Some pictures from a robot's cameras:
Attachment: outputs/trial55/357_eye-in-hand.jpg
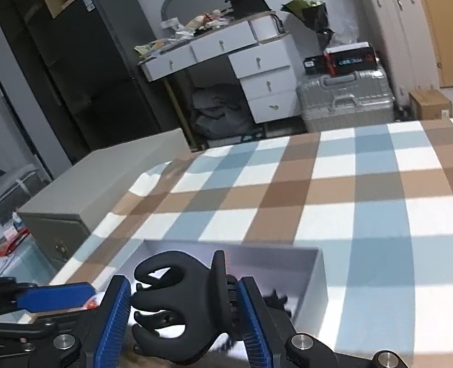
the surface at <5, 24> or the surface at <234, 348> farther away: the surface at <5, 24>
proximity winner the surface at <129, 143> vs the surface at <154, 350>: the surface at <154, 350>
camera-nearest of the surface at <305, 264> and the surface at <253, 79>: the surface at <305, 264>
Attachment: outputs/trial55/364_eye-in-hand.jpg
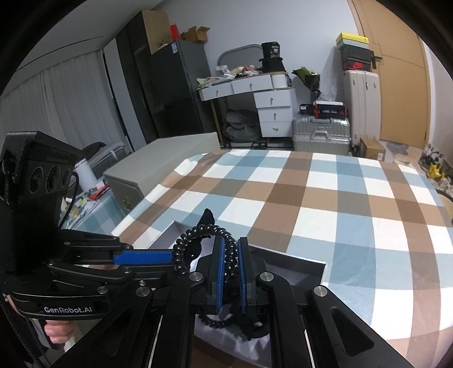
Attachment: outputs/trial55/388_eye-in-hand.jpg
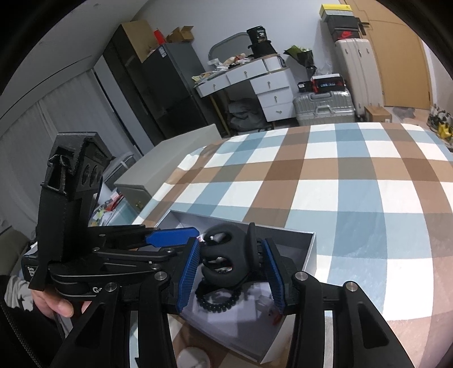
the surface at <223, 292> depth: 0.17 m
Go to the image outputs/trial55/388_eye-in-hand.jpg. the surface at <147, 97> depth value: 1.97 m
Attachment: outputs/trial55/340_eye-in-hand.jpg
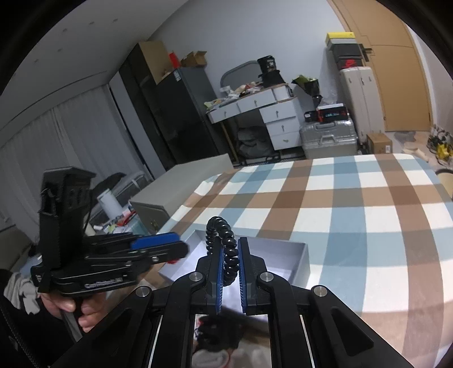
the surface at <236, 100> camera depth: 1.57 m
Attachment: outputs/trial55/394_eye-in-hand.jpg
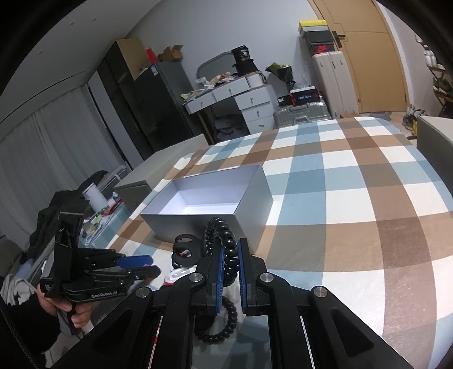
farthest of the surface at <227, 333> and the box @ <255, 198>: the box @ <255, 198>
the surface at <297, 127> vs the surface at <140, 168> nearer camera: the surface at <297, 127>
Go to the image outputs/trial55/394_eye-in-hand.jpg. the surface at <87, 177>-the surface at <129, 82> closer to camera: the surface at <129, 82>
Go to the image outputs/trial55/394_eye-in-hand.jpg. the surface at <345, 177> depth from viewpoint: 0.22 m
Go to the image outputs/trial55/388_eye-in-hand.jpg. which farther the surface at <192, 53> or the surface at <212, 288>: the surface at <192, 53>
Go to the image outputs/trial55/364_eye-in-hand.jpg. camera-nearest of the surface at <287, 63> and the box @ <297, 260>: the box @ <297, 260>
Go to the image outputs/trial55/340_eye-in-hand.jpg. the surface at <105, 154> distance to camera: 2.63 m
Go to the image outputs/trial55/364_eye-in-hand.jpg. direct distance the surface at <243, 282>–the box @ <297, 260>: 0.08 m
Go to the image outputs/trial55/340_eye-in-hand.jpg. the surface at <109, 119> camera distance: 2.56 m
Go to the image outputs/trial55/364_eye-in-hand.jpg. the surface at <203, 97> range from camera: 1.65 m
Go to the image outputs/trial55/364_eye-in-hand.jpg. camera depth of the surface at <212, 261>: 0.09 m
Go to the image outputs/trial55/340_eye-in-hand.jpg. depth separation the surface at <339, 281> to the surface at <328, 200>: 0.13 m
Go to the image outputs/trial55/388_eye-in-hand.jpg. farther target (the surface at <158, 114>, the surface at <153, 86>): the surface at <158, 114>
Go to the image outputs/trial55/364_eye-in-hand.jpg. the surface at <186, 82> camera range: 1.56 m
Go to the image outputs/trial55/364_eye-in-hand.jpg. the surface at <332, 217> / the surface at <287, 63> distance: 1.90 m
